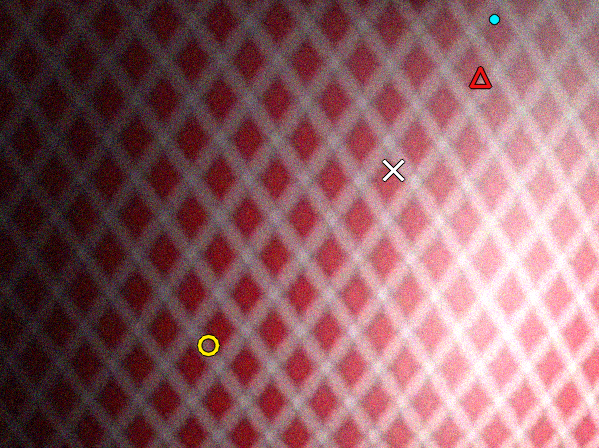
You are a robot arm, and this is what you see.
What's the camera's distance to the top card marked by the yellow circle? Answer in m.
approximately 0.053 m
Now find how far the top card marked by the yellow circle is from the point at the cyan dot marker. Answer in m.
approximately 0.030 m
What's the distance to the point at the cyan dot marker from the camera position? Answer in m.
approximately 0.051 m
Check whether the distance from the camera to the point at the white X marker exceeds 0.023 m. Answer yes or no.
yes
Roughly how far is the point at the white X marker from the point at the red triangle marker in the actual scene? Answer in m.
approximately 0.009 m
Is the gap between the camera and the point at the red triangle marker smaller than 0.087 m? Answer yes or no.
yes
